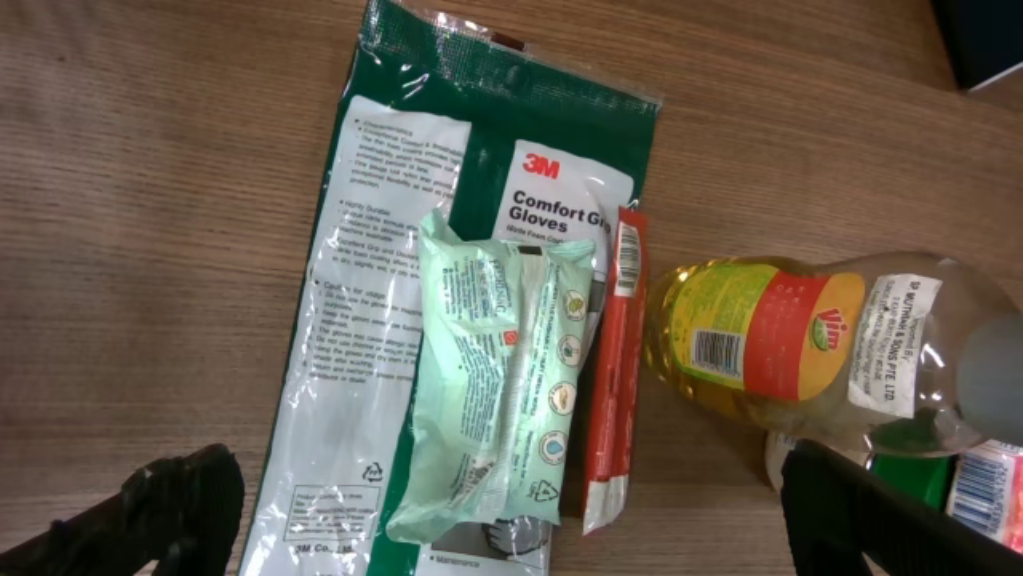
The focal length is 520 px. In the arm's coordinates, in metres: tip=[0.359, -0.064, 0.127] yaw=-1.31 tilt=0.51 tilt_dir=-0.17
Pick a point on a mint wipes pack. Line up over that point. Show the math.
Mint wipes pack: pixel (505, 288)
Spot straight below the gripper: (448, 378)
Error right in the image ≈ 0.019 m
Error up in the image ≈ 0.034 m
Image right, in the arm's axes = (cos(yaw), sin(yaw)) = (cos(-1.31), sin(-1.31)) = (0.258, -0.966)
Image up, in the arm's axes = (-sin(yaw), cos(yaw)) = (0.966, 0.258)
Move = error right × image right + error up × image up = 0.019 × (0.258, -0.966) + 0.034 × (0.966, 0.258) = (0.038, -0.010) m
Target = tip + move = (0.359, -0.064) + (0.038, -0.010) = (0.397, -0.074) m
Distance to move = √(0.038² + (-0.010)²) = 0.039 m
Lined up to begin with (within 0.02 m)? 0.039 ≥ 0.02, so no
